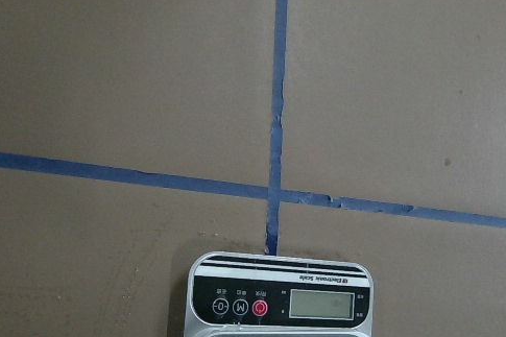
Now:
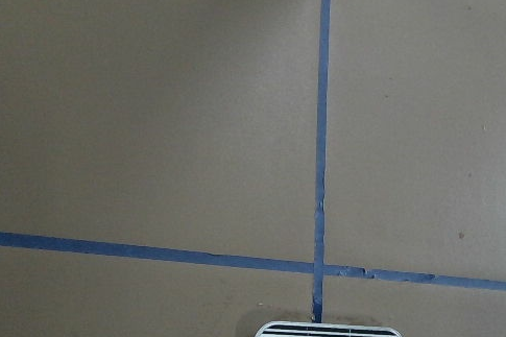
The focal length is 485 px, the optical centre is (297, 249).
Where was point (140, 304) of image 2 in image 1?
[52, 227]
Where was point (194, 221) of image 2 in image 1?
[120, 132]
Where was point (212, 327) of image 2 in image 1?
[142, 257]
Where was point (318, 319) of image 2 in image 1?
[273, 252]
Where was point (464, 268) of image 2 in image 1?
[449, 200]
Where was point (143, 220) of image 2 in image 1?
[55, 128]
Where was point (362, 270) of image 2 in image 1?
[327, 198]
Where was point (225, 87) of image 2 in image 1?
out of view
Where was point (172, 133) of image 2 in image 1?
[92, 24]
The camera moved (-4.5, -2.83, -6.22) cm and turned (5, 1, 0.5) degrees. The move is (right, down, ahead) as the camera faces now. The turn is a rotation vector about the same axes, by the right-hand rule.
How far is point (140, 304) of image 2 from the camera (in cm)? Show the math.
In image 1: (52, 227)
Lens distortion: small
Corrected for the turn = (52, 227) rotated by (-5, -1, -0.5) degrees = (41, 272)
Parallax in x = 41 - 140 = -99 px
Pixels from centre = 41 - 297 = -256 px
Depth = (focal length · move right - pixels from centre · move ahead) / parallax = (485 · (-4.5) - (-256) · (-6.22)) / (-99) = (-2182.5 - 1592.32) / (-99) = -3774.82 / (-99) = 38.1 cm
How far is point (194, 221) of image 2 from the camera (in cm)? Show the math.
In image 1: (120, 132)
Lens distortion: small
Corrected for the turn = (120, 132) rotated by (-5, -1, -0.5) degrees = (113, 177)
Parallax in x = 113 - 194 = -81 px
Pixels from centre = 113 - 297 = -184 px
Depth = (focal length · move right - pixels from centre · move ahead) / parallax = (485 · (-4.5) - (-184) · (-6.22)) / (-81) = (-2182.5 - 1144.48) / (-81) = -3326.98 / (-81) = 41.1 cm
